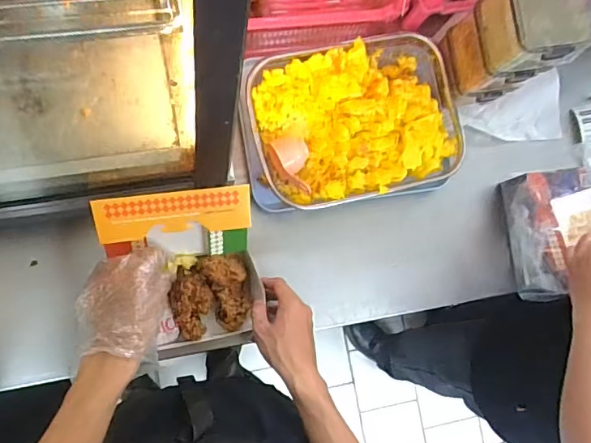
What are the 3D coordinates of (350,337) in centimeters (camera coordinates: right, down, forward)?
(17.8, 38.2, 156.5)

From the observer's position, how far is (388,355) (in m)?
1.448

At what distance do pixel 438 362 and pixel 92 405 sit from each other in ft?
2.830

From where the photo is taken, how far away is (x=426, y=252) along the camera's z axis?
77.3 cm

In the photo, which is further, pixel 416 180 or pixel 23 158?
pixel 416 180

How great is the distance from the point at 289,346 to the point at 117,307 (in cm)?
20.2

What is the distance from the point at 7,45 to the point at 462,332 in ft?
3.188

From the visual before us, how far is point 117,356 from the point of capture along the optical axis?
48.3 cm

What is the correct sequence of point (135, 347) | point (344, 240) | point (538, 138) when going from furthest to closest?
1. point (538, 138)
2. point (344, 240)
3. point (135, 347)

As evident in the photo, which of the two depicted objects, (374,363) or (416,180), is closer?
(416,180)

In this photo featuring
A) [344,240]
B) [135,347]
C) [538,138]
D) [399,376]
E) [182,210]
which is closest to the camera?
[135,347]

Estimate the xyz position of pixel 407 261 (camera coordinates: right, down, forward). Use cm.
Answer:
(16.8, 6.4, 74.5)

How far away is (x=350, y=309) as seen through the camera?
706 mm

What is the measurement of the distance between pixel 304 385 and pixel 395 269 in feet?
0.863

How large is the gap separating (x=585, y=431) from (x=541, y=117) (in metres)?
0.482

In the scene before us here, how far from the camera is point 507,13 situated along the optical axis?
2.081ft

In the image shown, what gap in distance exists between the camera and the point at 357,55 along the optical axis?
712 mm

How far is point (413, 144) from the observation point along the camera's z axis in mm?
709

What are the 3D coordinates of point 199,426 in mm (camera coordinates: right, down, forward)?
(-99, 211, 471)

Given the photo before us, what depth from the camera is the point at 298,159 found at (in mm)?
672

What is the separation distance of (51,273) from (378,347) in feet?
3.387

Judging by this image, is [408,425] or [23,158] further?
[408,425]

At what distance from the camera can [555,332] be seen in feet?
2.316
